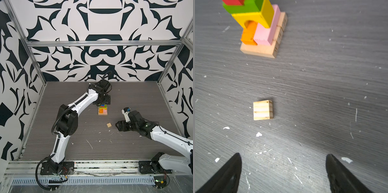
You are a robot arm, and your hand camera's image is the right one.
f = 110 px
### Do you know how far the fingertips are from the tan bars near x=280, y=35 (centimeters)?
Approximately 18.5 centimeters

